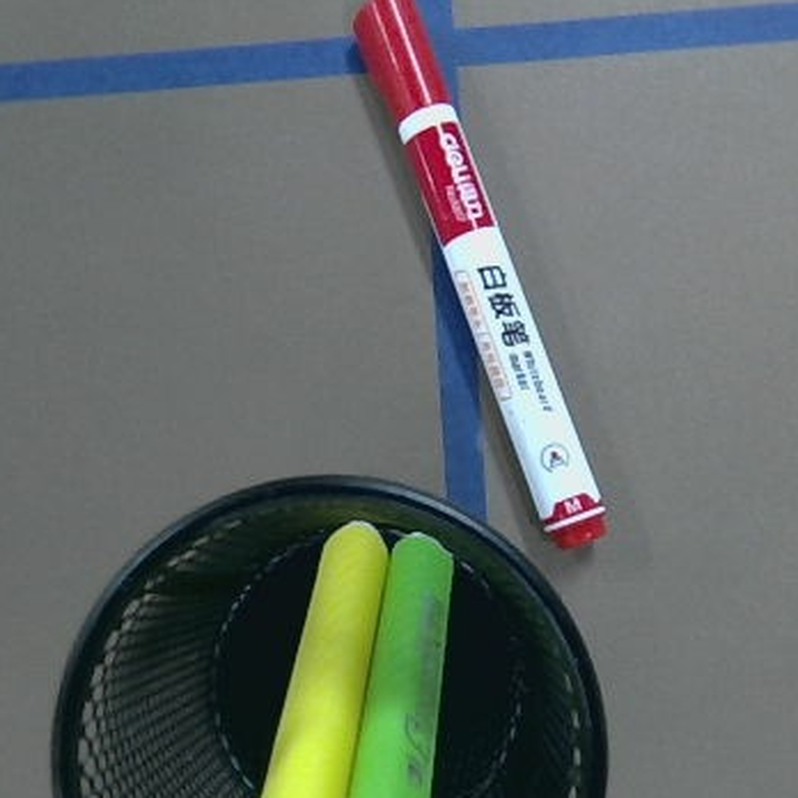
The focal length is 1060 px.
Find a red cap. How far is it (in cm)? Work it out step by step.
Position in the image: (393, 35)
Endpoints: (368, 66), (430, 42)
Span in pixels = sqrt((430 - 368)^2 + (66 - 42)^2) = 66 px
Actual span ≈ 1.6 cm
Depth = focal length * actual span / span in pixels = 1060 * 1.6 / 66 = 25.7 cm
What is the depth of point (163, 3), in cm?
27.6
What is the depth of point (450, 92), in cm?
27.3
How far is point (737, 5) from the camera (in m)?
0.27
